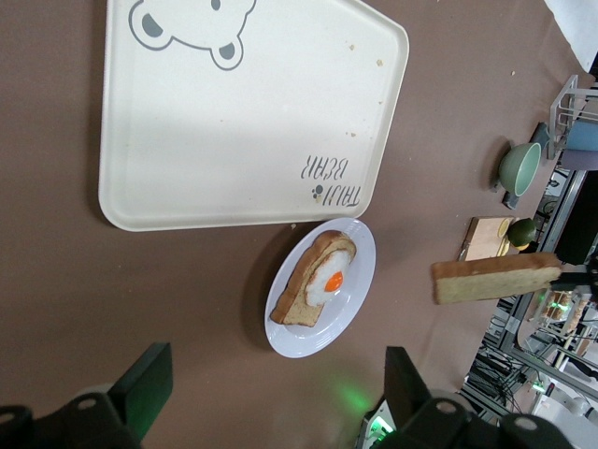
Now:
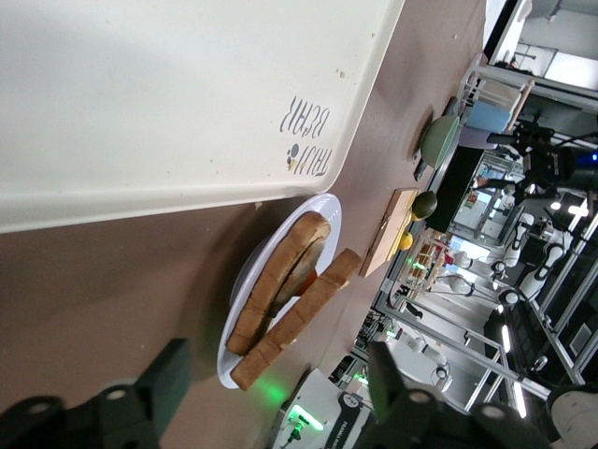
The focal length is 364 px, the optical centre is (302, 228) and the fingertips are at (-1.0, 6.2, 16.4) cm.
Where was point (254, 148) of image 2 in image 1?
[281, 189]
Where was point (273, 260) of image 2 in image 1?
[301, 262]
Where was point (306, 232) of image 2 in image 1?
[323, 243]
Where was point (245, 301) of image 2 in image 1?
[283, 289]
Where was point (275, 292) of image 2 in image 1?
[302, 283]
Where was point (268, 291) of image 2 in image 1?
[297, 282]
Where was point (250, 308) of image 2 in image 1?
[286, 293]
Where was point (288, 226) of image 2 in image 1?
[311, 239]
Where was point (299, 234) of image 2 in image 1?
[319, 244]
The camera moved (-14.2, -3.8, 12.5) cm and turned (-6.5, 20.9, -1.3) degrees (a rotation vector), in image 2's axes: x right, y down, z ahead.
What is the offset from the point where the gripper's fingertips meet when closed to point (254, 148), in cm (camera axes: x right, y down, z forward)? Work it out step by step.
In image 1: (281, 189)
Lens distortion: small
With the camera's turn undone = (281, 189) rotated by (6.5, -20.9, 1.3) degrees = (138, 138)
Parallax in x = 138 − 254 = -116 px
Pixels from centre = 138 − 302 = -164 px
Depth = (focal length × move right − pixels from centre × move ahead) / parallax = (364 × (-14.2) − (-164) × 12.5) / (-116) = (-5168.8 − (-2050)) / (-116) = -3118.8 / (-116) = 26.9 cm
Right of the camera = (x − centre x) × depth / focal length = (254 − 302) × 26.9 / 364 = -3.5 cm
Down from the camera = (y − centre y) × depth / focal length = (148 − 228) × 26.9 / 364 = -5.9 cm
From the fingertips = (right, down, depth) − fingertips = (-3.5, -5.9, 26.9) − (-1.0, 6.2, 16.4) = (-2.5, -12.1, 10.5) cm
Between the fingers? no
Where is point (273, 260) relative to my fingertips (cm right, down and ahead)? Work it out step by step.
In image 1: (301, 262)
Lens distortion: small
With the camera's turn undone = (301, 262) rotated by (6.5, -20.9, 1.3) degrees = (162, 219)
Parallax in x = 162 − 273 = -111 px
Pixels from centre = 162 − 302 = -140 px
Depth = (focal length × move right − pixels from centre × move ahead) / parallax = (364 × (-14.2) − (-140) × 12.5) / (-111) = (-5168.8 − (-1750)) / (-111) = -3418.8 / (-111) = 30.8 cm
Right of the camera = (x − centre x) × depth / focal length = (273 − 302) × 30.8 / 364 = -2.5 cm
Down from the camera = (y − centre y) × depth / focal length = (260 − 228) × 30.8 / 364 = 2.7 cm
From the fingertips = (right, down, depth) − fingertips = (-2.5, 2.7, 30.8) − (-1.0, 6.2, 16.4) = (-1.5, -3.5, 14.4) cm
Between the fingers? no
